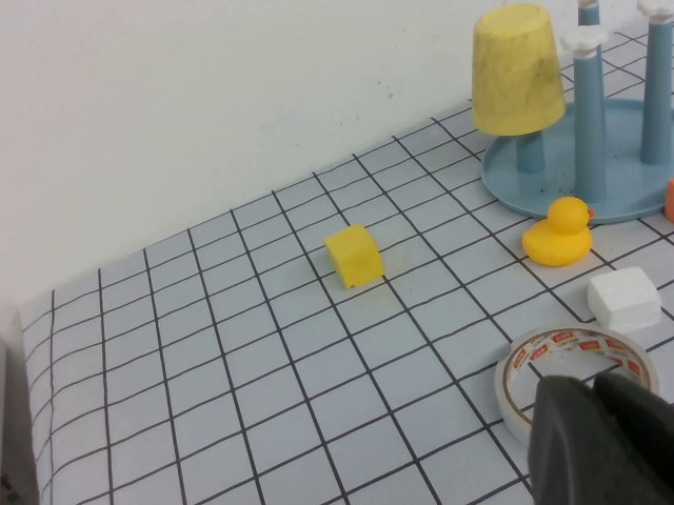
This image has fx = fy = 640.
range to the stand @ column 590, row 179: 20.5 in
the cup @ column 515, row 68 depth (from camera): 20.0 in
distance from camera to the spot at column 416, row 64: 27.1 in
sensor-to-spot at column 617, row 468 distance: 3.2 in
